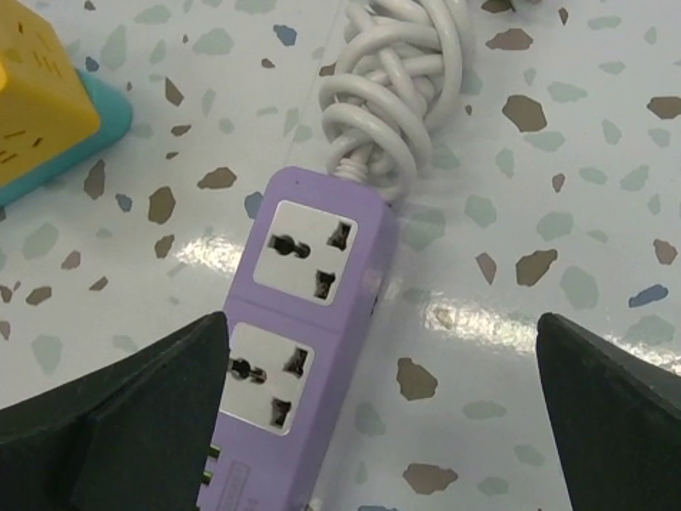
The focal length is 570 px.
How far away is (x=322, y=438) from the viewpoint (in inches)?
8.66

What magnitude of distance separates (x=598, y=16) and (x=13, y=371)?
32.0 cm

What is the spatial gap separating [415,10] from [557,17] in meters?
0.083

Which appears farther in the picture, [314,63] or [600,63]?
[314,63]

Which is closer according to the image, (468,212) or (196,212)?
(468,212)

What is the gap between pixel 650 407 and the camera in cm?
8.2

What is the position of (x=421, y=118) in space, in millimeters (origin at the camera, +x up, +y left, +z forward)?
(54, -32, 221)

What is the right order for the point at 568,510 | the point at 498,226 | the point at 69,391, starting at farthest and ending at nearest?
the point at 498,226 → the point at 568,510 → the point at 69,391

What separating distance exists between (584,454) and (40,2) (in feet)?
1.185

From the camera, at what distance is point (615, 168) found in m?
0.231

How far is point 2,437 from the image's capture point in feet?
0.241

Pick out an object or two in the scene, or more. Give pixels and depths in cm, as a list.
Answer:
- strip (296,324): 21.0 cm

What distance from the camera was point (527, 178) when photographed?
0.239 metres

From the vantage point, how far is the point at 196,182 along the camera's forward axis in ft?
0.912

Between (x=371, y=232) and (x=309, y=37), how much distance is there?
0.417 ft

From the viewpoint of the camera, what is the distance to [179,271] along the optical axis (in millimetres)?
268

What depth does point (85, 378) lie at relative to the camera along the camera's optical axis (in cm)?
10.3

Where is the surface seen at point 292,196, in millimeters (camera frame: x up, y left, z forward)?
(23, 18, 220)
